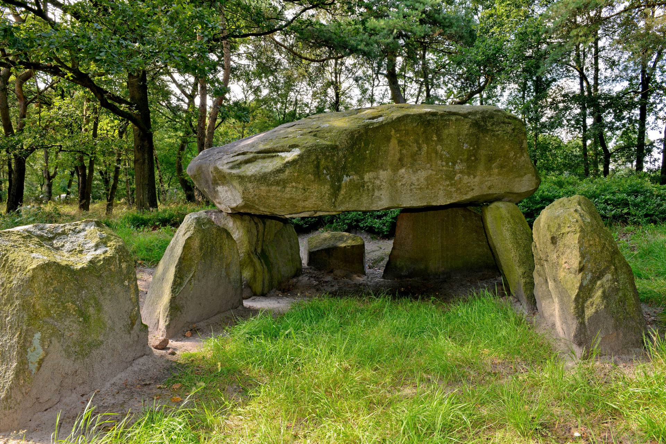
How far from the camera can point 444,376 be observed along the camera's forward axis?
301cm

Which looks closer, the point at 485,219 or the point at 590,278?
the point at 590,278

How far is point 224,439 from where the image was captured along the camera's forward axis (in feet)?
7.72

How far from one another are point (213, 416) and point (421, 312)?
8.36 feet

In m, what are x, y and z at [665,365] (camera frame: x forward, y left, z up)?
(2.79, -2.38, -1.03)

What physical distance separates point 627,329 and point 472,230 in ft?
10.2

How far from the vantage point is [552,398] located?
8.77 ft

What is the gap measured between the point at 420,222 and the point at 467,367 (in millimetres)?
3397

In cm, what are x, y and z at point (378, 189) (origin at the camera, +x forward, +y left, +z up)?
(458, -53, 39)

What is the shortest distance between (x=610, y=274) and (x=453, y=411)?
178cm

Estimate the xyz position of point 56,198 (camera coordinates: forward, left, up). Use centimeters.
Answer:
(2333, 1657, 143)

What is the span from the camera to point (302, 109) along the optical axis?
51.3 feet

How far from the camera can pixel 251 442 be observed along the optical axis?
7.57ft

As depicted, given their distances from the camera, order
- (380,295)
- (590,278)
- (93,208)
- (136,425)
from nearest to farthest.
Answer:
(136,425), (590,278), (380,295), (93,208)

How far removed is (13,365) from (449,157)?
4269 millimetres

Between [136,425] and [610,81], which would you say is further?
[610,81]

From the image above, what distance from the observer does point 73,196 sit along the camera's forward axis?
24469 mm

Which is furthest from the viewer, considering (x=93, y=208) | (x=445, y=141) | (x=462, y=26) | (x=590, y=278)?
(x=93, y=208)

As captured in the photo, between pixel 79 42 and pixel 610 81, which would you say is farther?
pixel 610 81

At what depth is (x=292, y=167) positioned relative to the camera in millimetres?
4344

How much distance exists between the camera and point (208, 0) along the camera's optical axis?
28.0ft

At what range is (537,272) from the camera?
3881mm

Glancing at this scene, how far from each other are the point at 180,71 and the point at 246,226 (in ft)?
19.6
